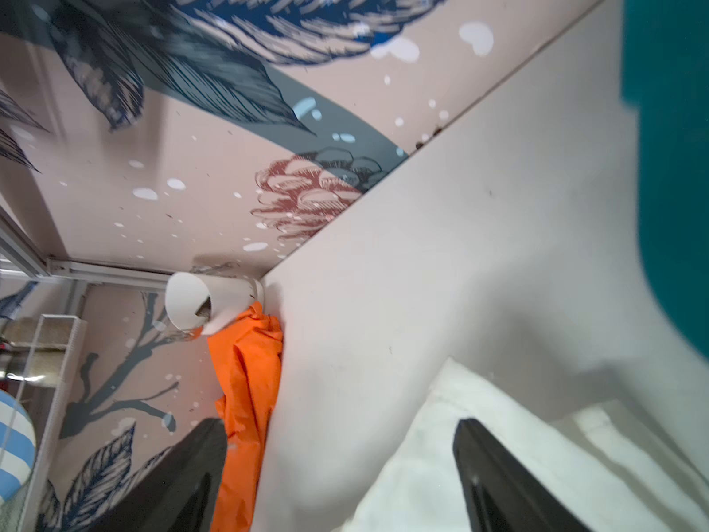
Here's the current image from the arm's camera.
Compare the depth of point (10, 310) and point (140, 69); which is closer to the camera? -> Looking at point (10, 310) and point (140, 69), the camera sits closer to point (140, 69).
How far is point (245, 315) from where the picture was taken? -> The z-distance from the camera to point (245, 315) is 51.2 cm.
what depth is point (96, 495) at -> From the lens, point (96, 495) is about 55.6 cm away.
Along the viewing direction, how far away is point (518, 472)? -> The depth of point (518, 472) is 7.2 cm.
